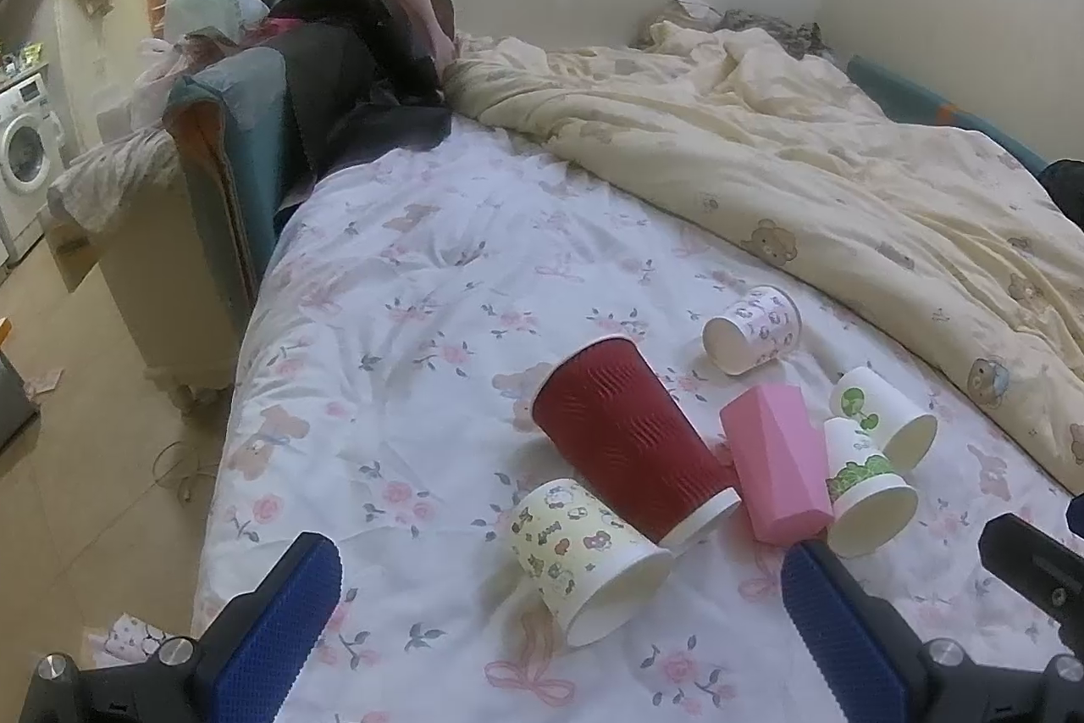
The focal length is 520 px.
(1) To place the pink faceted cup near <778, 461> at the horizontal centre of the image, should we move it left or right?
Solution: left
(2) in this photo, which way does the pink faceted cup near <778, 461> have to slide to end up at the small yellow patterned cup near <586, 563>: right or left?
Solution: left
(3) Hey, the place where the small yellow patterned cup near <586, 563> is: how would the tall red ribbed cup near <628, 444> have to move to get there, in the camera's left/right, up/down and forward/back? [millimetres] Count left and up and forward as positive.
Solution: (28, -50, -66)
(4) Can you confirm whether the small yellow patterned cup near <586, 563> is wider than 100 millimetres?
Solution: no
